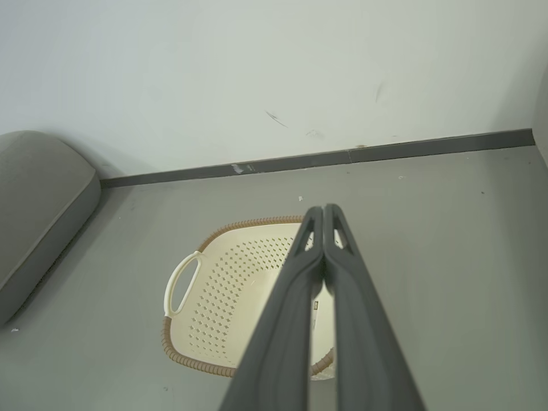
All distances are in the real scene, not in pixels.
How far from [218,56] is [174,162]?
0.427 metres

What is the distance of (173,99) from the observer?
2.326ft

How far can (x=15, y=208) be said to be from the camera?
798 millimetres

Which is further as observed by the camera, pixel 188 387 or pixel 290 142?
pixel 290 142

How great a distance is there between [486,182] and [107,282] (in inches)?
37.21

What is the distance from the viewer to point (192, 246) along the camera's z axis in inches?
29.32

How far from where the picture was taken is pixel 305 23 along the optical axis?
1.555 feet

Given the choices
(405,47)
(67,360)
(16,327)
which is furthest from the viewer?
(16,327)

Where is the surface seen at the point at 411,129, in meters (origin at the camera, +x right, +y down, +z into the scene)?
(0.300, -0.166, 0.579)

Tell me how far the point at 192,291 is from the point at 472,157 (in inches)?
24.67

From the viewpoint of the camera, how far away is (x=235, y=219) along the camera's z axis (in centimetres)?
74.6

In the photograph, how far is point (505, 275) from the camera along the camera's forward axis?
401 mm

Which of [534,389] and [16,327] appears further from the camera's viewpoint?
[16,327]

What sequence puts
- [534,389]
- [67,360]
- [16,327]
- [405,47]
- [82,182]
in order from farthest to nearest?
1. [82,182]
2. [16,327]
3. [67,360]
4. [405,47]
5. [534,389]

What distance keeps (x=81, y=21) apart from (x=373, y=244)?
29.71 inches

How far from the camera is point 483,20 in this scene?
38.1 cm

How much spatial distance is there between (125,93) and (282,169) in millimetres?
439

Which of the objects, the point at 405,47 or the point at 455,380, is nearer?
the point at 455,380

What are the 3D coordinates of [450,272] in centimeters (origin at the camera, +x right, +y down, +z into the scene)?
(29.8, 11.4, 44.1)

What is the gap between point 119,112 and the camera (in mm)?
806

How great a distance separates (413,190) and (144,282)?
2.217ft

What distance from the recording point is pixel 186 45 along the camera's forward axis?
1.909ft

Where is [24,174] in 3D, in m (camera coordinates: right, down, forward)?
(-0.689, -0.085, 0.832)
